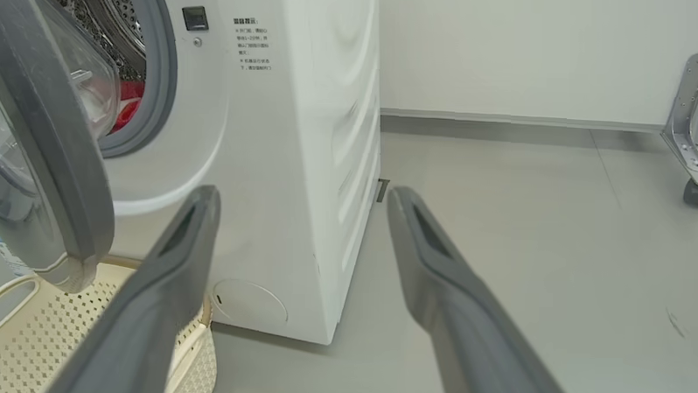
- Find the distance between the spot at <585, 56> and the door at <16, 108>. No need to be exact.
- 98 cm
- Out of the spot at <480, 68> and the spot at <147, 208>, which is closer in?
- the spot at <147, 208>
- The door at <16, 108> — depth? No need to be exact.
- 22 cm
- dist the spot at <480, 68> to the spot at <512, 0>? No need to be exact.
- 14 cm
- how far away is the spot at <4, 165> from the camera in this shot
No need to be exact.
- 46 cm
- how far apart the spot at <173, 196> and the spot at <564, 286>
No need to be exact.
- 62 cm
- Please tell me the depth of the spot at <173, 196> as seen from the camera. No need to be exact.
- 50 cm
